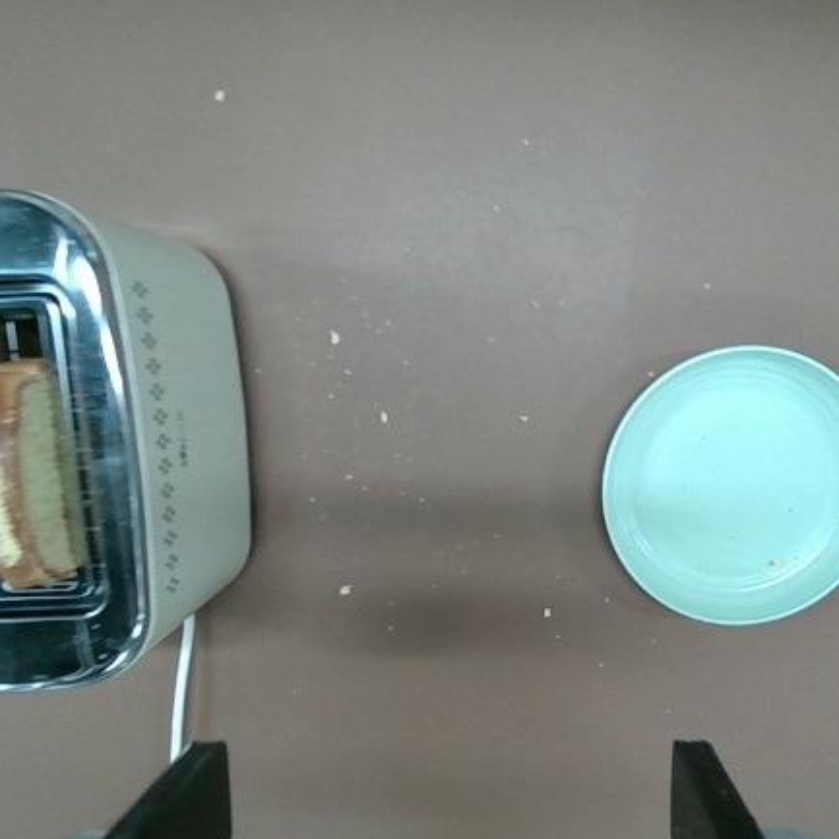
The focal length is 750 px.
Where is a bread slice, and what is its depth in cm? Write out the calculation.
Position in the image: (22, 469)
Endpoints: (1, 365), (44, 584)
Apparent span = √((44 − 1)² + (584 − 365)²) = 223 px
True span ≈ 10.0 cm
Distance from the camera = focal length × true span / apparent span = 750 × 10.0 / 223 = 33.6 cm
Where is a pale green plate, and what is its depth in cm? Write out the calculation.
Position in the image: (746, 466)
Endpoints: (744, 347), (744, 622)
Apparent span = 622 − 347 = 275 px
True span ≈ 19.8 cm
Distance from the camera = focal length × true span / apparent span = 750 × 19.8 / 275 = 54.0 cm
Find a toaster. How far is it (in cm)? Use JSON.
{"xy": [14, 276], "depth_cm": 34.5}
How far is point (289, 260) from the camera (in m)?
0.520
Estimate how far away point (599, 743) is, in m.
0.579
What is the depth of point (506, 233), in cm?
51.7
